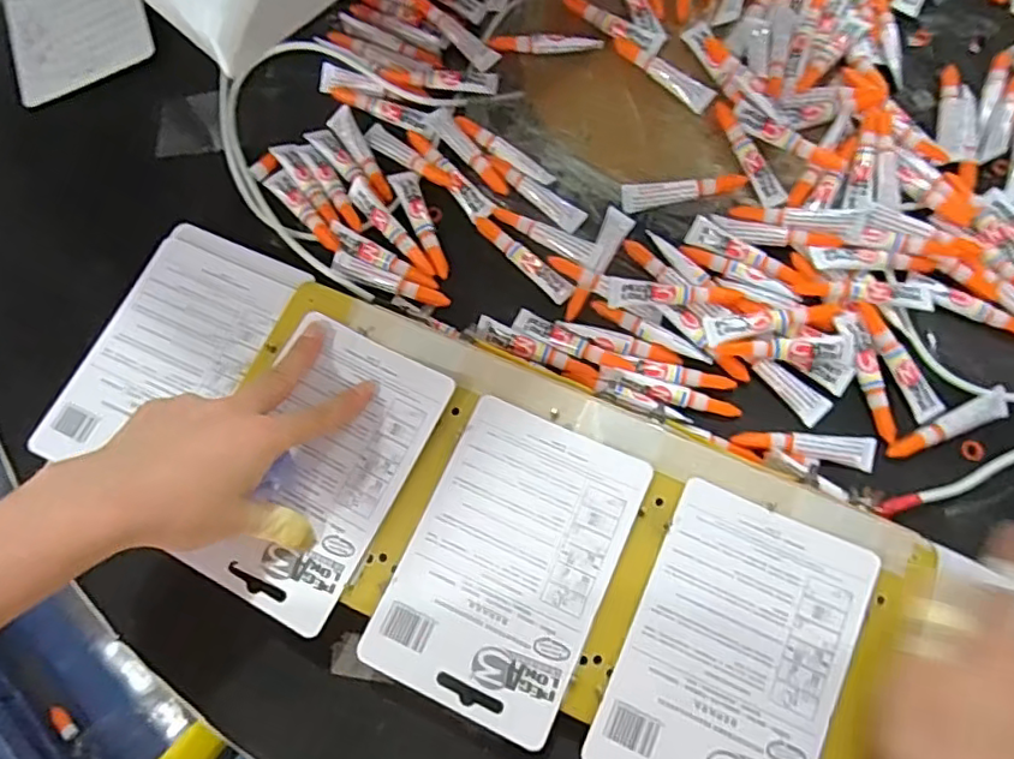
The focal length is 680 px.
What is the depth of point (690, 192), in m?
0.480
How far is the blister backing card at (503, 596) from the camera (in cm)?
38.4
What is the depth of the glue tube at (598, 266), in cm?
46.9
